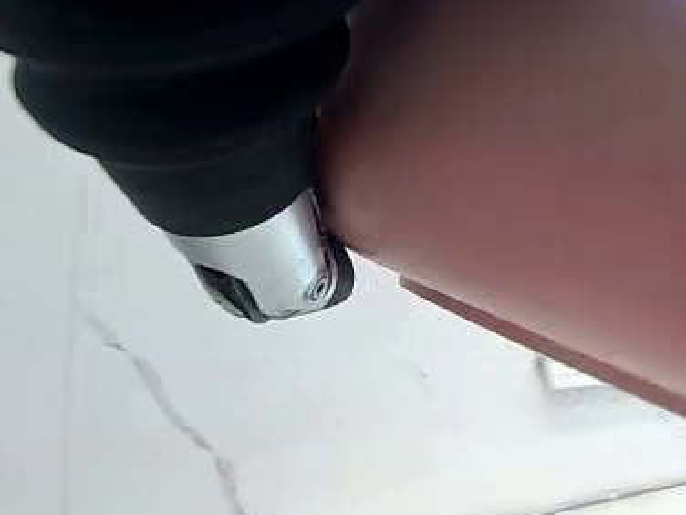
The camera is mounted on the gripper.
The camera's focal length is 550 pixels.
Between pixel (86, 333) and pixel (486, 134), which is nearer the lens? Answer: pixel (486, 134)
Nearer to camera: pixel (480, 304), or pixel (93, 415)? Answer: pixel (480, 304)
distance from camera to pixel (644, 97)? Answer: ~6.0 centimeters
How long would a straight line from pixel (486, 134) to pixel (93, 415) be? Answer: ~54.0 centimeters
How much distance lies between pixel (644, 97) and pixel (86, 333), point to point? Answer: ~55.1 centimeters
